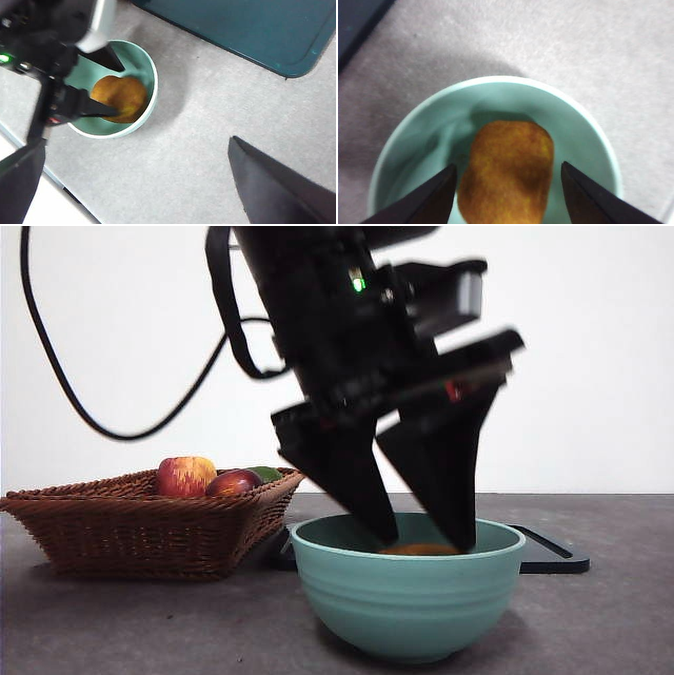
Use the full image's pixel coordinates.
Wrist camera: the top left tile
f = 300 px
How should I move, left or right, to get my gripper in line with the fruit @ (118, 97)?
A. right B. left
B. left
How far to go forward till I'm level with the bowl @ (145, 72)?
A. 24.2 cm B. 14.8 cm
A. 24.2 cm
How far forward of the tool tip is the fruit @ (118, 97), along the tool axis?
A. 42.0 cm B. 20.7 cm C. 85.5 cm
B. 20.7 cm
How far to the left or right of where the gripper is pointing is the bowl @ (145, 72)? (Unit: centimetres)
1.0 cm right
